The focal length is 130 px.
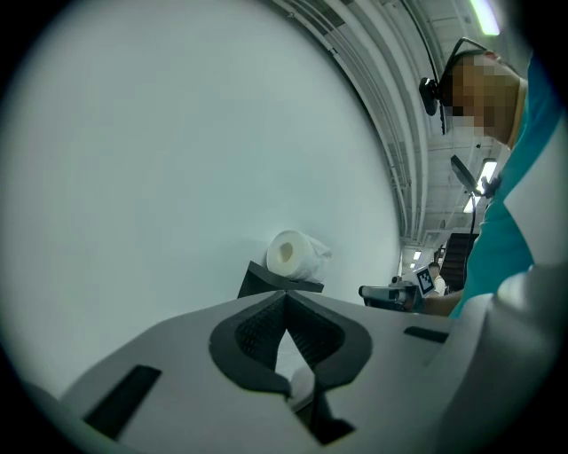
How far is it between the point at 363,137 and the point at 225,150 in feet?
3.343

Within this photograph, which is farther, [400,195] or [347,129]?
[400,195]

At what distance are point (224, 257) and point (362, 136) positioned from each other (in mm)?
1117

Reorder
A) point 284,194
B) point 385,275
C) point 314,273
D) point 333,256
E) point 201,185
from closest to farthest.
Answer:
point 201,185
point 314,273
point 284,194
point 333,256
point 385,275

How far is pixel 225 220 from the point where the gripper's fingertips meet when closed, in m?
0.185

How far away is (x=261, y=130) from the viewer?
0.278 m

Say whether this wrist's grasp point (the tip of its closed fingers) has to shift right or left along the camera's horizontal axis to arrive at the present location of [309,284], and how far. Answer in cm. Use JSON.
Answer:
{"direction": "right", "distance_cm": 4.1}

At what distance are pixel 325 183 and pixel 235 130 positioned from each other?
330 mm

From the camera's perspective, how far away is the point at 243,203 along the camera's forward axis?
260mm

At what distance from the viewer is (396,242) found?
80.03 inches

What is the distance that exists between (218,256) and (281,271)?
12.0 cm

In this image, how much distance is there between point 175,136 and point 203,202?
129 mm

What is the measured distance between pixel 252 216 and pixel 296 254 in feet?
0.390

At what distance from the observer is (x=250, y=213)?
0.271m

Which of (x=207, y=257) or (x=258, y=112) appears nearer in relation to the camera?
(x=207, y=257)

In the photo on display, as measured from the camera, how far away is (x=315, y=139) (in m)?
0.417

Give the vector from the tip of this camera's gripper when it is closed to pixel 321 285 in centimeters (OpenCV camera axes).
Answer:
(7.6, 8.5, 17.9)

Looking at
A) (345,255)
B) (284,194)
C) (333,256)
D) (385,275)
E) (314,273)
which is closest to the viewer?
(314,273)

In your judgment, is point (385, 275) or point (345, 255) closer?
point (345, 255)

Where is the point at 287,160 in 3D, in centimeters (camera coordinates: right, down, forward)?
(0.7, -17.3, 33.5)

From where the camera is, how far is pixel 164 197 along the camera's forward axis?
0.165m

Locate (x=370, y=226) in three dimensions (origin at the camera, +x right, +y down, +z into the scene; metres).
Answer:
(0.575, 0.004, 0.820)

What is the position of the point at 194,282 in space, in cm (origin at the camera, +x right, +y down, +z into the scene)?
(-15.7, 9.8, 19.7)

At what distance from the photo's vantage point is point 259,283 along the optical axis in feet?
0.809

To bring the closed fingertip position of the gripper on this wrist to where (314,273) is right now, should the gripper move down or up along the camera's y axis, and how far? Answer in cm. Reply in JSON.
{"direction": "down", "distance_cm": 4.1}

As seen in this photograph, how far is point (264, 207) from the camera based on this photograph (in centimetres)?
29.4

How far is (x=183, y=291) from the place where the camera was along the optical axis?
7.17 inches
